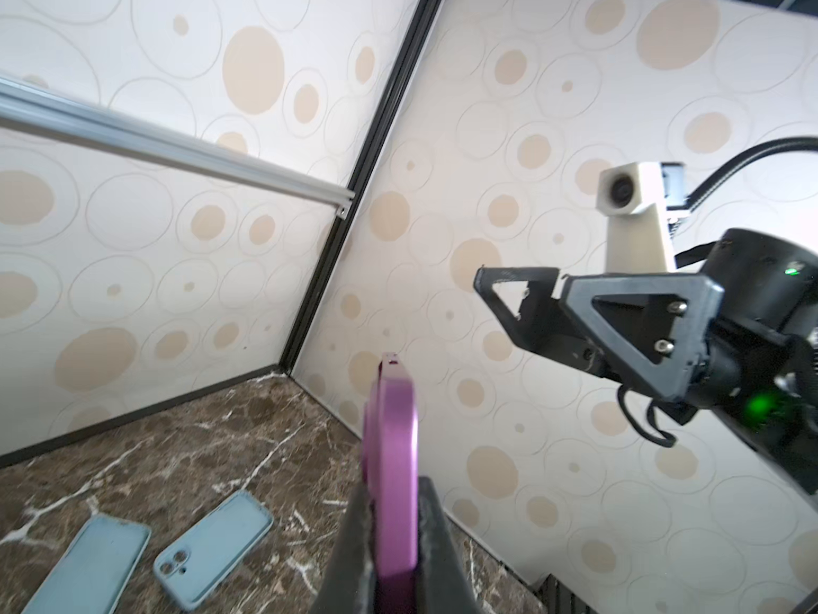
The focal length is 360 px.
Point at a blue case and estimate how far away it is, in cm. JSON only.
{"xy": [199, 559], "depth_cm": 45.5}
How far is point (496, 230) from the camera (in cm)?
69.4
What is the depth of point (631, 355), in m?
0.190
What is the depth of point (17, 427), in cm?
48.3
